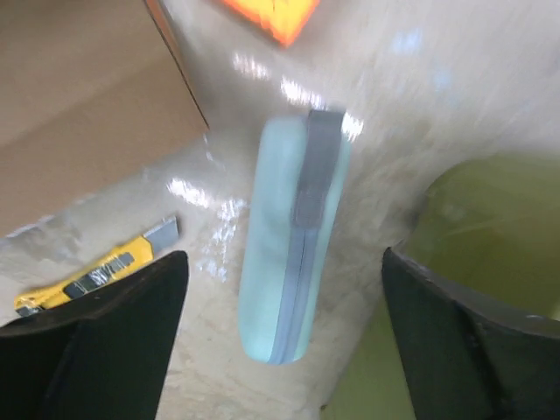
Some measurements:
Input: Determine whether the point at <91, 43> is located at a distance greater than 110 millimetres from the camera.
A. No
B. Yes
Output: B.
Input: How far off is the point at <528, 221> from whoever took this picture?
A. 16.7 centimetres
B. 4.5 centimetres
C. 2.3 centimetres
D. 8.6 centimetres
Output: A.
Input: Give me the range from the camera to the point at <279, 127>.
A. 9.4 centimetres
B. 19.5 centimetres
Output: B.
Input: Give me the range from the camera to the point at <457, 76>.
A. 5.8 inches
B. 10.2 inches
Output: B.
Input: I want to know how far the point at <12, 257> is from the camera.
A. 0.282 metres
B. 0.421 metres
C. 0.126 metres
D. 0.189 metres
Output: A.
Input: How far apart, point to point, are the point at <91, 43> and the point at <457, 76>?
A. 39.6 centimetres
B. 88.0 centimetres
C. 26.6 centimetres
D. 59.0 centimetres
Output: C.
